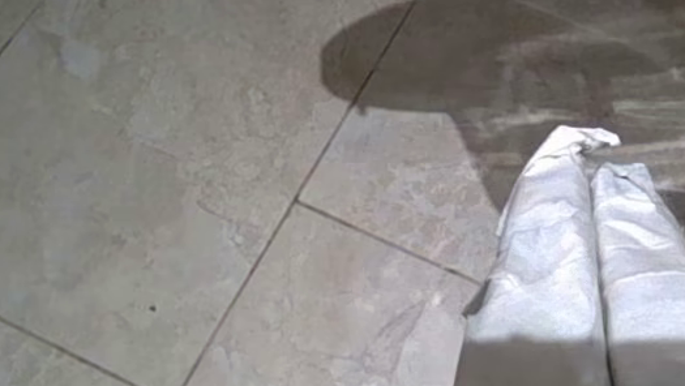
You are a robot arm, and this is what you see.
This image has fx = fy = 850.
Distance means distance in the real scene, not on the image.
Checking: how far is the spot at x=394, y=279 from the spot at x=231, y=363? A rough figure will do. Write numbers in words.
sixteen centimetres
Checking: how far is the spot at x=206, y=267 from the spot at x=127, y=154? A rough figure will do. Write numbers in words.
fifteen centimetres
Checking: how far is the spot at x=260, y=80 from the spot at x=294, y=245? A rough figure will do. Write numbers in words.
eighteen centimetres
What's the range from the camera to the spot at x=294, y=245? A rough figure will do. Write numbers in words.
eighty-two centimetres
What is the depth value of the spot at x=231, y=363? A rough figure will do. Write numbers in words.
seventy-nine centimetres
Tell me how far into the scene the spot at x=450, y=327 sits, measured from the camera. A rough figure will do. Write numbers in words.
seventy-six centimetres
